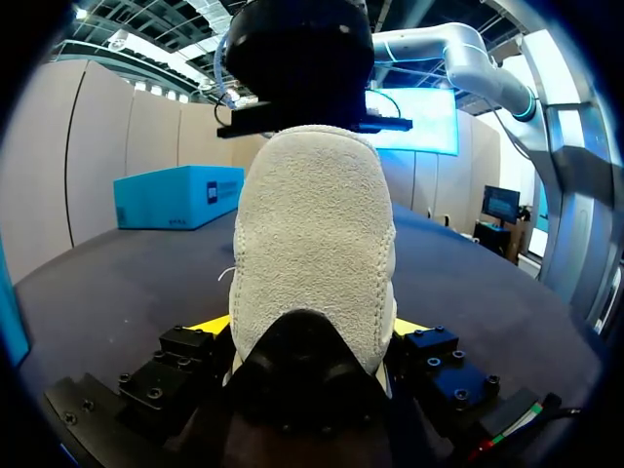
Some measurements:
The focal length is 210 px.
| the shoe at (x=312, y=245) depth from viewpoint | 3.0 inches |
| pixel (x=443, y=244) range from camera | 14.0 inches |
| depth of pixel (x=179, y=244) | 12.4 inches |
| pixel (x=242, y=337) distance from viewpoint | 3.0 inches |
| distance from camera to pixel (x=269, y=200) | 3.1 inches |
